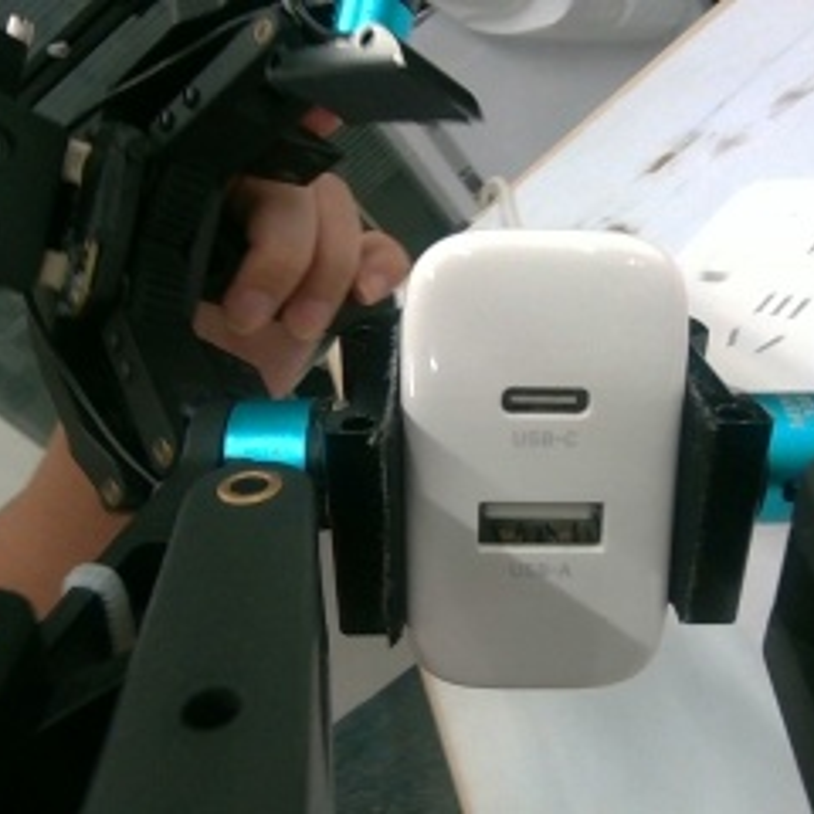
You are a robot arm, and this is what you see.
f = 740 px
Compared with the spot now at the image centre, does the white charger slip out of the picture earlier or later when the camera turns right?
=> later
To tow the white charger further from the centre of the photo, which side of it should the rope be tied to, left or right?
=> right
